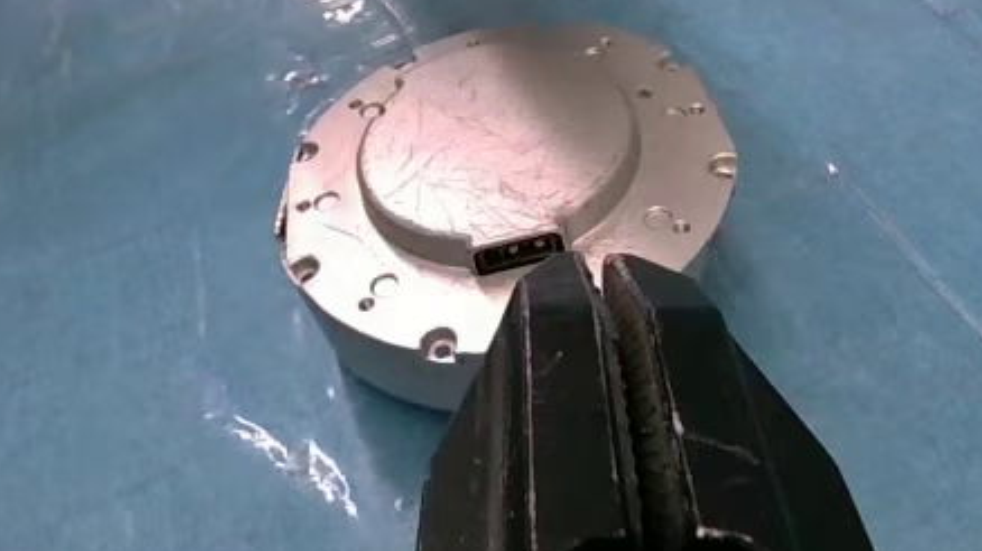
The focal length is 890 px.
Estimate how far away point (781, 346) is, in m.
0.183
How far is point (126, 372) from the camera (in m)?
0.208
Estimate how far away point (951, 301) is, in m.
0.182
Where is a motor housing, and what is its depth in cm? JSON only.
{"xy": [373, 352], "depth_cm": 16.6}
